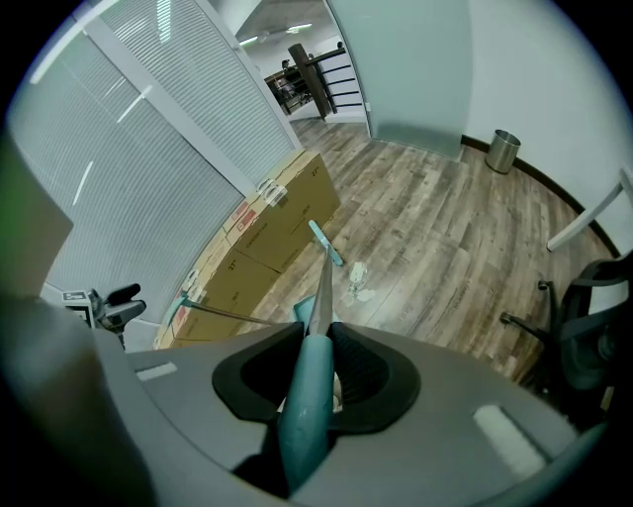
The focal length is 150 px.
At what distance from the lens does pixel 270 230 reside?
787mm

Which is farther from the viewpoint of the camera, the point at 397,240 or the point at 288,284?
the point at 288,284

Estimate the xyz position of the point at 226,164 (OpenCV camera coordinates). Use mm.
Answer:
(-501, -463, 665)

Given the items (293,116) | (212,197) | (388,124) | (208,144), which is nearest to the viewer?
(208,144)

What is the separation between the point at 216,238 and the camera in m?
0.78

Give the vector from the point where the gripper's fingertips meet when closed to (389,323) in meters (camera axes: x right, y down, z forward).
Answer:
(0.361, 0.318, 0.568)

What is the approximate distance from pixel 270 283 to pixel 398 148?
1645 millimetres

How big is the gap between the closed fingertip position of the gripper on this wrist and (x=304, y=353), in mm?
27

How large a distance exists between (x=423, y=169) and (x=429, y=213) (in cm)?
45.0

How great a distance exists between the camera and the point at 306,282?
37.55 inches

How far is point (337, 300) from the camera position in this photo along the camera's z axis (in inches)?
32.64

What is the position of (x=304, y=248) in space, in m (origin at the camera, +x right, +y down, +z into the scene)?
(-0.113, -0.017, 1.071)

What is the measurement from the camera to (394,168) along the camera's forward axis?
1076 mm

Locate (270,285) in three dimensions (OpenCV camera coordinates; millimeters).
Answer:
(-351, 252, 1020)

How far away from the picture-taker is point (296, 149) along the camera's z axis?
905 millimetres

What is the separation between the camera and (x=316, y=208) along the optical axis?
3.111 feet

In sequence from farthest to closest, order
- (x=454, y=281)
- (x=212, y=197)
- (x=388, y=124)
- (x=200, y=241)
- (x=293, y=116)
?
(x=293, y=116) > (x=388, y=124) > (x=200, y=241) > (x=212, y=197) > (x=454, y=281)

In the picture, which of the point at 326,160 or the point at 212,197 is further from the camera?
the point at 326,160

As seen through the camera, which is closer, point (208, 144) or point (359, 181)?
point (208, 144)

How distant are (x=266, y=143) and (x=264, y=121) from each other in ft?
0.44

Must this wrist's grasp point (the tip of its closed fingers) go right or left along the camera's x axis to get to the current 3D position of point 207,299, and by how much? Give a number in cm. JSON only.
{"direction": "left", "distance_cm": 61.0}

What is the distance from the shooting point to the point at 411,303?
671 mm

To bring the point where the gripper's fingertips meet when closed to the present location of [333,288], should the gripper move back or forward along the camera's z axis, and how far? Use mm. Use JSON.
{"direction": "forward", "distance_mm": 762}

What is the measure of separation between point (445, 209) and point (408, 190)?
28.9 centimetres

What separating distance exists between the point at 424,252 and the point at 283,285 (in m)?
0.92

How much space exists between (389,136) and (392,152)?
0.27 metres

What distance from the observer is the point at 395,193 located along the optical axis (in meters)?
0.98
